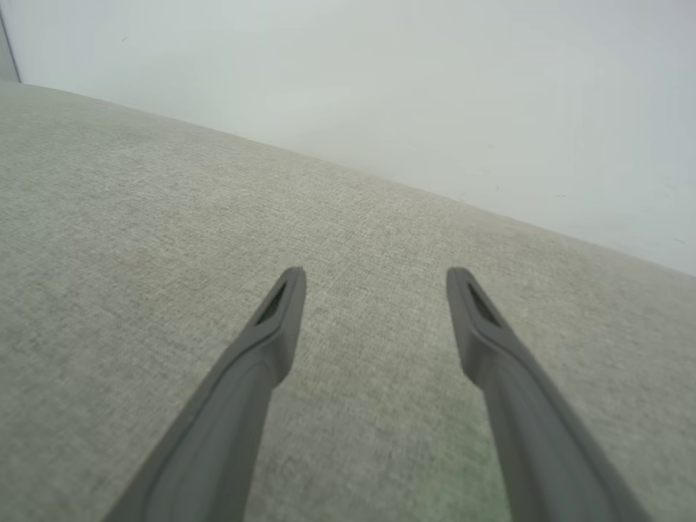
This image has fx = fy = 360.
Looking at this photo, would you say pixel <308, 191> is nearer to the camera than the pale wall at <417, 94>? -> yes
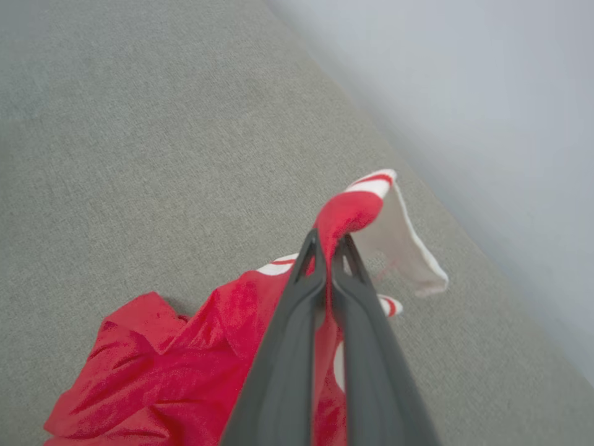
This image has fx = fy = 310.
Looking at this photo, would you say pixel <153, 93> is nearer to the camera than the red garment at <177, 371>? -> no
